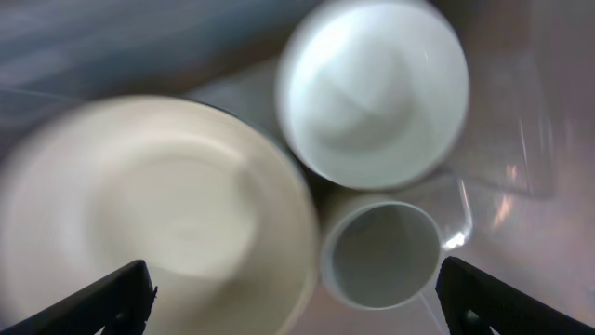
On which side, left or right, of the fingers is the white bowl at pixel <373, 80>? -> right
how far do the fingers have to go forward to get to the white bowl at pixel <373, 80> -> 17.5 cm
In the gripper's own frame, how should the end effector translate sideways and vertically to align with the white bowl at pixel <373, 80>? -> right: 5.9 cm, up: 2.9 cm
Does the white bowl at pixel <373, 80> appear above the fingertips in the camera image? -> yes
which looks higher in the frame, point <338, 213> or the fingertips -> point <338, 213>
